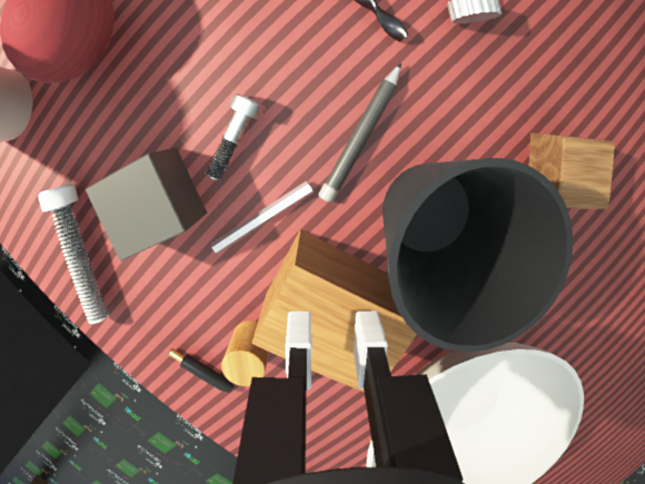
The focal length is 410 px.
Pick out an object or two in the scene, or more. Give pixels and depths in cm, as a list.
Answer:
- cylinder [244, 356]: 21.6 cm
- plug [202, 372]: 25.2 cm
- bolt [234, 132]: 20.4 cm
- pen [360, 136]: 21.0 cm
- cup [475, 250]: 21.0 cm
- block [331, 306]: 18.2 cm

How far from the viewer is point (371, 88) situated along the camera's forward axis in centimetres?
21.1

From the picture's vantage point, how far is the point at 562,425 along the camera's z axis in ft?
0.761

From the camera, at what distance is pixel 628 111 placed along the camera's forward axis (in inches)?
8.37

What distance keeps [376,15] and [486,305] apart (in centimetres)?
15.7

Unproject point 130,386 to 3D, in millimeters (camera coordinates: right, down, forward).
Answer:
(-736, 571, 1390)

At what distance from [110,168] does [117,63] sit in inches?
2.53

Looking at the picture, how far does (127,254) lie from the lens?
0.193m

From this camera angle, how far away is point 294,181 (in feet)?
0.741

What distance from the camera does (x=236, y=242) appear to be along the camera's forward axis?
0.232m

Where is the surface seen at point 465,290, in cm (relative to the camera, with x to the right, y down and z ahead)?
(7.0, 2.4, 19.1)

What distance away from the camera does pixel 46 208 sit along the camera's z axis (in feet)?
0.668

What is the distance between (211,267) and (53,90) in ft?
0.509

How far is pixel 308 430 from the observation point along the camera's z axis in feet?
0.912

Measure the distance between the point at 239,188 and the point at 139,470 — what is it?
73.84 inches
